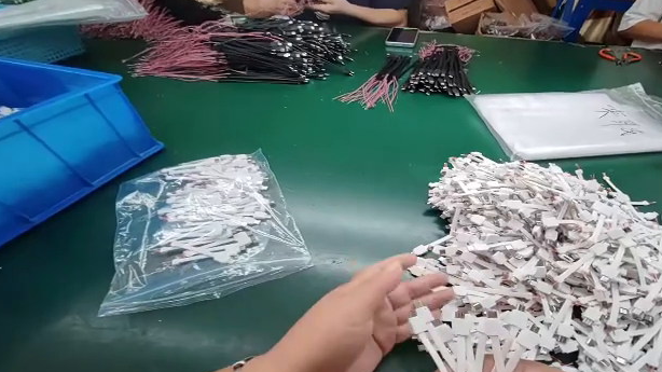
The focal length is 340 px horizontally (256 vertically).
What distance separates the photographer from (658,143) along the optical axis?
44.1 centimetres

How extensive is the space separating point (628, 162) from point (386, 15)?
2.947 feet

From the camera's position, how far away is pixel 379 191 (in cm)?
72.1

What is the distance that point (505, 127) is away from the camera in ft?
1.71

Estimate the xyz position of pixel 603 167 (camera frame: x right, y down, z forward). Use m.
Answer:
(0.415, -0.038, 0.450)

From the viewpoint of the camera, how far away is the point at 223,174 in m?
0.46

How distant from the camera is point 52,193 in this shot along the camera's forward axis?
44.5 cm

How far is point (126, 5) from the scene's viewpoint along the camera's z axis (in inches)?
29.46

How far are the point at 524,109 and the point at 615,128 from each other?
0.507ft

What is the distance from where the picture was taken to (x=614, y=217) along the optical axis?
28.4 cm

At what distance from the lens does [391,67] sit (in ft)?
2.47

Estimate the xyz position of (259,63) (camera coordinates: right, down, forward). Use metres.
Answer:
(-0.136, -0.329, 0.743)

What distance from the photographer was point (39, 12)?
741mm

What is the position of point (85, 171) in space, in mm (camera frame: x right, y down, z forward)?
(-288, -20, 465)
